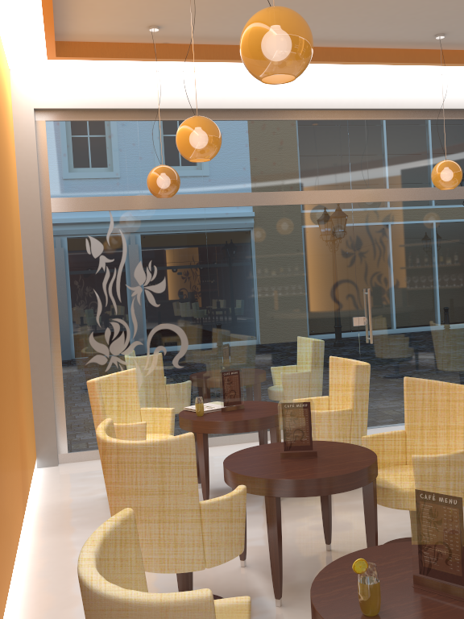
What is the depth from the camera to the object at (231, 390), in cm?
572.3
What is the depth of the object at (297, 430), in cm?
406.9
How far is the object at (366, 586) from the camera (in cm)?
213.1
